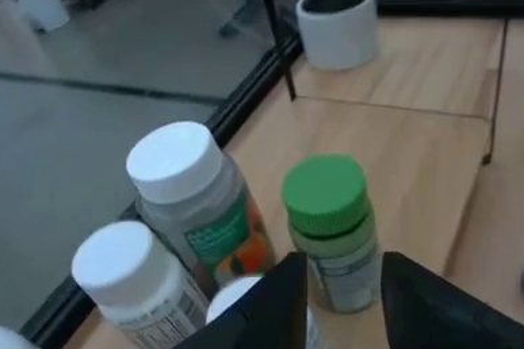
gripper opening for the white cap at 175,157	5 cm.
distance the white round plastic pill bottle at 133,276 to the white cap at 175,157	9 cm.
